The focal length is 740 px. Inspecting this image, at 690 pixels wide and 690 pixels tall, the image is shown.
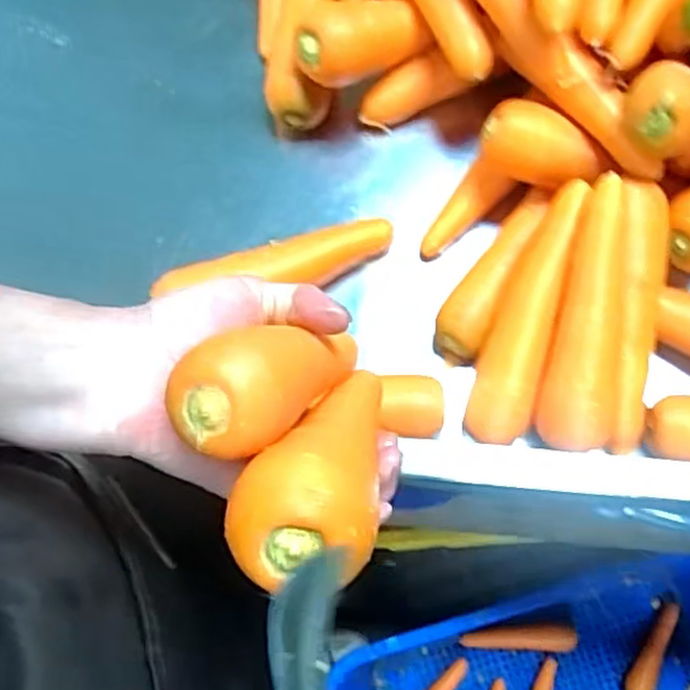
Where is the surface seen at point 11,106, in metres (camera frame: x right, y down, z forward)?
(-0.262, -0.188, 0.623)

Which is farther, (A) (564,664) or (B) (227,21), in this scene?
(A) (564,664)

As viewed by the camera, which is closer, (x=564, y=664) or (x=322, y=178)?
(x=322, y=178)

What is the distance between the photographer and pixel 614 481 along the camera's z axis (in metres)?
0.442

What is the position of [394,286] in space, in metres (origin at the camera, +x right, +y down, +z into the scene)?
(0.054, -0.060, 0.769)

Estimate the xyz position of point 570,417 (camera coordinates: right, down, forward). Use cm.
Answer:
(13.8, 4.5, 43.6)

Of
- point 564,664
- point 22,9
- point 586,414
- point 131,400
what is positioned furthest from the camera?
point 564,664

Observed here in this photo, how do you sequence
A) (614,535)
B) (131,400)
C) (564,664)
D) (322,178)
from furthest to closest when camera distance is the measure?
(564,664) → (614,535) → (322,178) → (131,400)

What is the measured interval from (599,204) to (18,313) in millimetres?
317

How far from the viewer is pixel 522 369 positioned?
453mm

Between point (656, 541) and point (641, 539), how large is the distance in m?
0.017

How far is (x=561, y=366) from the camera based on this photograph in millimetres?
437

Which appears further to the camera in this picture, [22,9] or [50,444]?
[22,9]

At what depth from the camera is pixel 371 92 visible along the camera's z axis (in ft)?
1.829

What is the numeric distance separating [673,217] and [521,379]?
14.2cm

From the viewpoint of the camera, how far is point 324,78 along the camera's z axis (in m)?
0.527

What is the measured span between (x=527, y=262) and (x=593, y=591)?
857 mm

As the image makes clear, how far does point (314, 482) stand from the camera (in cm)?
23.9

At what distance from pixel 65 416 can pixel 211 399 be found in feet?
0.218

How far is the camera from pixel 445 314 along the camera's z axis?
482 mm

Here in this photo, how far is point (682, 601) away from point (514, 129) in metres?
0.933

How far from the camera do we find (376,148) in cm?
58.1

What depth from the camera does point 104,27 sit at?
632mm
